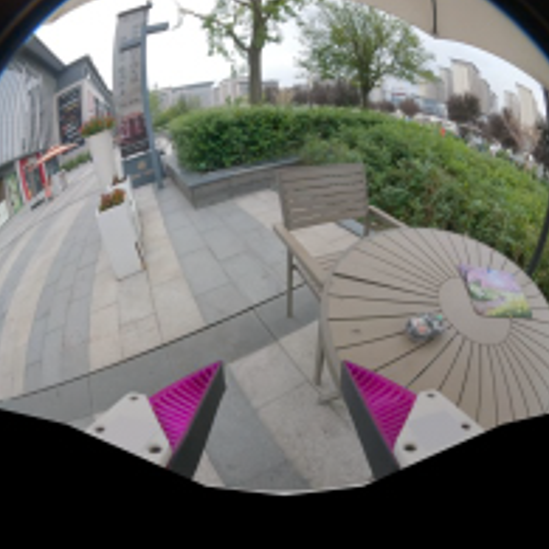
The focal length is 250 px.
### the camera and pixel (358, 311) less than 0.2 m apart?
No.

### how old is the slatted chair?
Can't tell the chair's age from a photo.

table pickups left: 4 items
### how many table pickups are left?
4 items

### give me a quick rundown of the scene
Outdoor paved area with a round slatted table and a matching chair next to green hedges. A colorful flat item and a small patterned object are on the table. White planters, a tall sign and buildings are in the background.

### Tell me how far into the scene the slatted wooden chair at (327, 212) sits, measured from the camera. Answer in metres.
1.21

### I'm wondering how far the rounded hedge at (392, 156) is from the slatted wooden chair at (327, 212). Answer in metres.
2.09

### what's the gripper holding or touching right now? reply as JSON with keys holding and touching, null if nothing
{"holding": null, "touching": null}

